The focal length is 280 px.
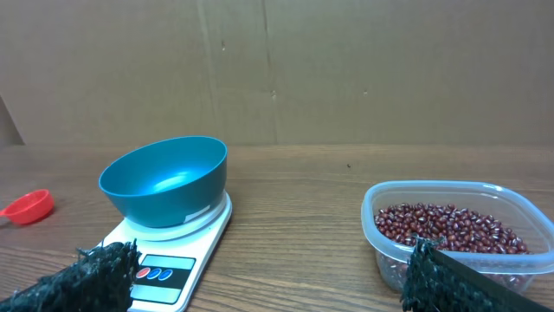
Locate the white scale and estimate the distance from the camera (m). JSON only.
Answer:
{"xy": [165, 263], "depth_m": 0.321}

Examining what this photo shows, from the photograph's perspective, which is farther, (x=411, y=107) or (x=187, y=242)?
(x=411, y=107)

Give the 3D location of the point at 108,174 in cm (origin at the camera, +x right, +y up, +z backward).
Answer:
(-22.2, -2.7, -37.3)

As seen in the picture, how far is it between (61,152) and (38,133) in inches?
5.87

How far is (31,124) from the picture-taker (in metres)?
0.816

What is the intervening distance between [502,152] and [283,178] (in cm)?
40.3

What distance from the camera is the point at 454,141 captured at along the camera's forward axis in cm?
56.1

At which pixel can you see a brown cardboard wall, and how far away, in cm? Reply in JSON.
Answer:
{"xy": [346, 61], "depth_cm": 54.7}

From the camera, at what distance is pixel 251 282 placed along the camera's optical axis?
12.25 inches

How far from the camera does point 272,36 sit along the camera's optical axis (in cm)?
56.2

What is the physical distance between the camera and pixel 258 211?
1.412 ft

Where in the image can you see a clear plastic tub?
[391, 267]

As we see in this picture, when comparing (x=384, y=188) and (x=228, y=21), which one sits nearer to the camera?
(x=384, y=188)

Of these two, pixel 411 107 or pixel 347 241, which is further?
pixel 411 107

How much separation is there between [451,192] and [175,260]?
0.324m

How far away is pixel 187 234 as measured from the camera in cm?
35.1

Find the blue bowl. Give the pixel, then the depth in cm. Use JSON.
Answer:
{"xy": [165, 181], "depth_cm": 44.3}

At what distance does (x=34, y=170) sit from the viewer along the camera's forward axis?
0.672m

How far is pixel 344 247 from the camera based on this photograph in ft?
1.127

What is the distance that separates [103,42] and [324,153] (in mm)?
571

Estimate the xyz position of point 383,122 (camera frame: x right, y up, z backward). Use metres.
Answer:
(0.225, 0.066, -0.579)
